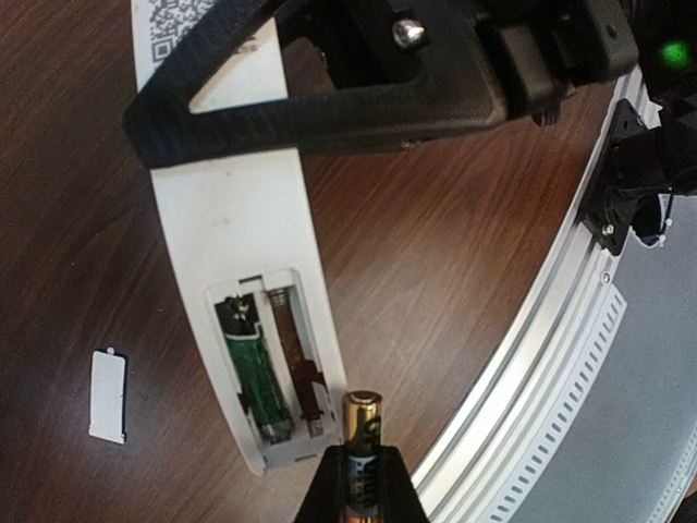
[INFO] more distant of the spot at pixel x=382, y=489 / the spot at pixel x=642, y=248: The spot at pixel x=642, y=248.
[INFO] farther from viewpoint the spot at pixel x=43, y=347 vs the spot at pixel x=181, y=111: The spot at pixel x=43, y=347.
[INFO] camera-to-spot at pixel x=623, y=315 distance: 32cm.
[INFO] estimated depth of the spot at pixel x=277, y=55: 7cm.
[INFO] the spot at pixel x=398, y=174 distance from viewpoint: 25cm.
[INFO] 3D dist the spot at pixel x=277, y=55 to the spot at pixel x=382, y=489: 10cm.
